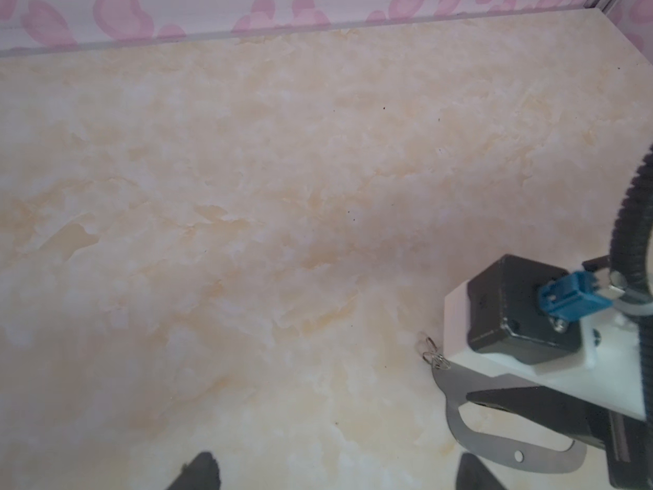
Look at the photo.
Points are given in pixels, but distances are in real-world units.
point 161,259 to point 404,386 straight line - 22.6 centimeters
shallower of point 519,487 and point 609,360 - Point 609,360
nearer the camera, point 20,227 or point 537,92 - Point 20,227
point 404,386 camera range - 28.0 centimeters
